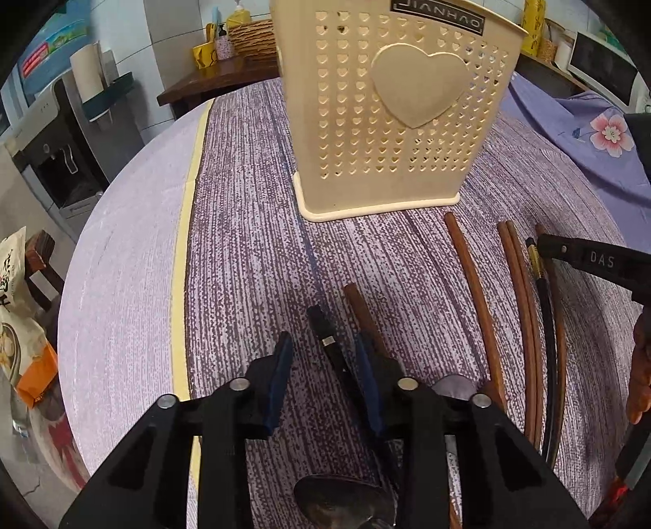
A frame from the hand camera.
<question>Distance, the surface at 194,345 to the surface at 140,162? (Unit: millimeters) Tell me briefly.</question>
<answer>The straight-line distance between the surface at 194,345 and the surface at 140,162 is 269 millimeters.</answer>
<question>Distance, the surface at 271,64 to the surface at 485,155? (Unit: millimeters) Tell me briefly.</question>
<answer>The straight-line distance between the surface at 271,64 and the surface at 485,155 is 581 millimeters.</answer>
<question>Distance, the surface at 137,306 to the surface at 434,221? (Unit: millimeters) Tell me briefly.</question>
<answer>The straight-line distance between the surface at 137,306 and the surface at 434,221 is 223 millimeters.</answer>
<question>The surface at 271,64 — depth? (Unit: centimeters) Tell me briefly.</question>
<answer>The z-distance from the camera to the surface at 271,64 is 47.3 centimeters.</answer>
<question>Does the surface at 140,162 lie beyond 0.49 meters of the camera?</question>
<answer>no</answer>
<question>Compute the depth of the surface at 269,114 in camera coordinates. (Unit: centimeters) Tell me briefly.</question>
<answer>The camera is separated from the surface at 269,114 by 26.5 centimeters.</answer>
